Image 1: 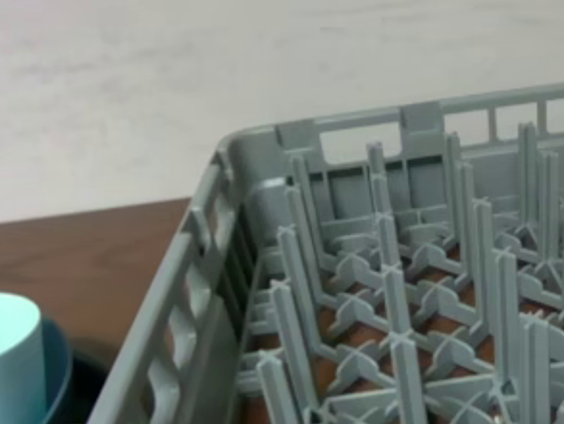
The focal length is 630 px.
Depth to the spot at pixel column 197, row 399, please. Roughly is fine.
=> I'd say 12 in.
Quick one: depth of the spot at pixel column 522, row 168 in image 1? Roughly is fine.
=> 17 in, roughly.
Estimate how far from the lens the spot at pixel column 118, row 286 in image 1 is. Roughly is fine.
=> Its depth is about 21 in.
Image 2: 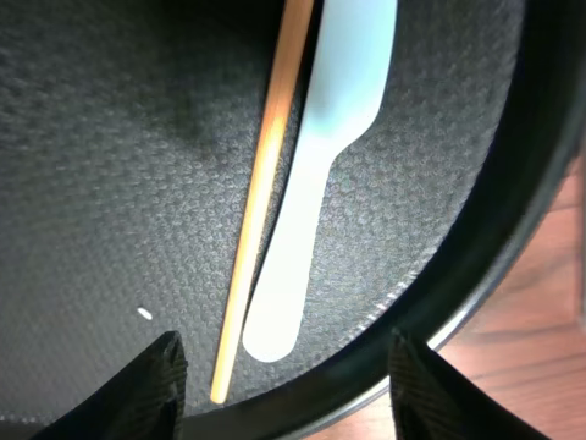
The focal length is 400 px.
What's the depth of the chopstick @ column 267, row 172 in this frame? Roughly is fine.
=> Depth: 5 in.
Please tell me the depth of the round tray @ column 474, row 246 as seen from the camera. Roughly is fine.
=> 6 in, roughly.
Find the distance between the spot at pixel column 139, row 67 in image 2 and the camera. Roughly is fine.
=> Depth: 5 in.
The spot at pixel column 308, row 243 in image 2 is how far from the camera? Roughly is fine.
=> 6 in.
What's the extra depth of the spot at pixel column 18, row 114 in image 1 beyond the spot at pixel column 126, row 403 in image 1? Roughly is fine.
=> 15 in farther.
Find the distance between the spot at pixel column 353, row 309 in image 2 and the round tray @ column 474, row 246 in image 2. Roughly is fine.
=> My estimate is 2 in.
